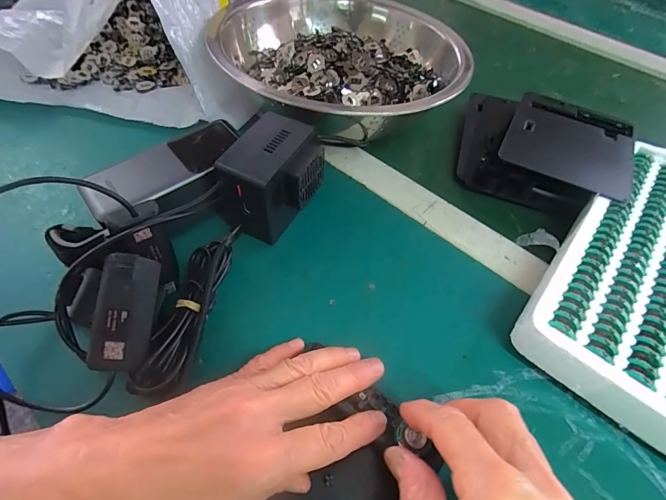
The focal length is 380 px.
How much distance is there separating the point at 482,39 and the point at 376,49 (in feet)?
0.83

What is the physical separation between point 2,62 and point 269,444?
0.50 meters

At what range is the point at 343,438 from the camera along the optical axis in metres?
0.20

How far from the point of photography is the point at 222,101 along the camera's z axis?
0.40 m

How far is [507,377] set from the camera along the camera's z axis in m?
0.26

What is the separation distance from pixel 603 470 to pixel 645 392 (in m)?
0.05

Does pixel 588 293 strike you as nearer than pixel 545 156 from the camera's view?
Yes

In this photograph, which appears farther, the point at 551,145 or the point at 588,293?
the point at 551,145

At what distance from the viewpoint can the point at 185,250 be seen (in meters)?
0.32

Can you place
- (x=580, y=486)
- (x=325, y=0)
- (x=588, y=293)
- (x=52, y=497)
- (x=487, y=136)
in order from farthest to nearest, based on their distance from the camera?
1. (x=325, y=0)
2. (x=487, y=136)
3. (x=588, y=293)
4. (x=580, y=486)
5. (x=52, y=497)

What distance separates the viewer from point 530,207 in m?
0.35

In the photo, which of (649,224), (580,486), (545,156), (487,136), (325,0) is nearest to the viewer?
(580,486)

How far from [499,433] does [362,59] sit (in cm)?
32.6

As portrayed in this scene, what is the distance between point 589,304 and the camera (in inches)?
10.30

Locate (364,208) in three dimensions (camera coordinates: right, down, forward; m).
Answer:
(0.028, -0.038, 0.344)

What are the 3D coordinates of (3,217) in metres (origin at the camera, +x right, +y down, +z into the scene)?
(-0.287, -0.028, 0.329)

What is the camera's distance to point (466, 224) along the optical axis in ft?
1.10

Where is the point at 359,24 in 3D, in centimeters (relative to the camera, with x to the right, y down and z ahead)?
(3.2, -27.1, 45.3)

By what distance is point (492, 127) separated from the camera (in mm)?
407

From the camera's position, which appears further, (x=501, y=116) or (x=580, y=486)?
(x=501, y=116)

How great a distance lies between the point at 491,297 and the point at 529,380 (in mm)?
64

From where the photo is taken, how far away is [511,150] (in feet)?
1.14
